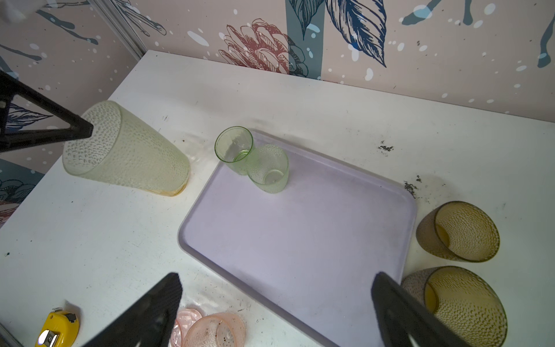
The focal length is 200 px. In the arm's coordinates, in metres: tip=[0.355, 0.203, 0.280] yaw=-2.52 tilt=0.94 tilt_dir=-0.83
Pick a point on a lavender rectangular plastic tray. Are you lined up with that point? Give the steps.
Lavender rectangular plastic tray: pixel (301, 245)
Going straight down, the gripper lands at: (300, 277)
Gap right in the picture ≈ 0.006 m
Gap up in the picture ≈ 0.048 m
Picture right, in the arm's axes = (cos(yaw), sin(yaw)) = (cos(-2.52), sin(-2.52)) = (-0.813, -0.582)
Picture up, in the arm's axes = (-sin(yaw), cos(yaw)) = (0.582, -0.813)
Move = gap right × picture right + gap up × picture up = 0.006 × (-0.813, -0.582) + 0.048 × (0.582, -0.813) = (0.023, -0.043) m
Goal = tip + move = (0.355, 0.203) + (0.023, -0.043) = (0.378, 0.160) m
Length of the move = √(0.023² + (-0.043)²) = 0.049 m
Lined up (within 0.02 m)? 0.049 ≥ 0.02, so no
